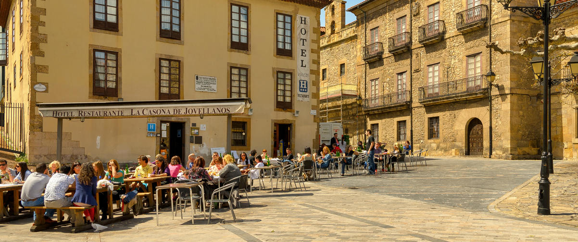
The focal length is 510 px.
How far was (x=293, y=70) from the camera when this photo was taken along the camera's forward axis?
23609mm

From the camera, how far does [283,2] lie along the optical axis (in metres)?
23.4

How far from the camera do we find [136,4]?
65.6 feet

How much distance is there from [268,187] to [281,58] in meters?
10.1

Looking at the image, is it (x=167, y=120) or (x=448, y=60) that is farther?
(x=448, y=60)

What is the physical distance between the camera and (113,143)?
19.4 metres

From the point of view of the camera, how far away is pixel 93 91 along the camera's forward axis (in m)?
19.0

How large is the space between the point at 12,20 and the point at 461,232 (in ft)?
73.5

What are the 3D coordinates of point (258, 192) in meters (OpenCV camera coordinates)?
(-0.78, 1.87, 13.13)

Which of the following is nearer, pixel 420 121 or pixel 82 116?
pixel 82 116

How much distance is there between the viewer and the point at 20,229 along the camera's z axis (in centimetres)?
855

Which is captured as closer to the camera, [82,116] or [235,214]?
[235,214]

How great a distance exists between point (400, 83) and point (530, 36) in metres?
9.16

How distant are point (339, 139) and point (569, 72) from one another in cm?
1152

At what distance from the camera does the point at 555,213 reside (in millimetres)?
9031

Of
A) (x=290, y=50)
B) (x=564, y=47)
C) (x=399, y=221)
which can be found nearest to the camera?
(x=399, y=221)

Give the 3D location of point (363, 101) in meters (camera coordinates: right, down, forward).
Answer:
(5.41, -1.41, 36.59)

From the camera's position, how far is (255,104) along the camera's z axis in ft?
73.8

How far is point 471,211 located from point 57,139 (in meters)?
12.3

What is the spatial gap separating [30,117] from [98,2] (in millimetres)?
4982

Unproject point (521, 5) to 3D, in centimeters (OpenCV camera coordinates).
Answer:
(1217, -604, 2644)

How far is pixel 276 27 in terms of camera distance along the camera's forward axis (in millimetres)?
23297

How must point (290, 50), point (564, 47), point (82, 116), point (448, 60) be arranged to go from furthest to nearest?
point (448, 60) > point (290, 50) > point (82, 116) > point (564, 47)
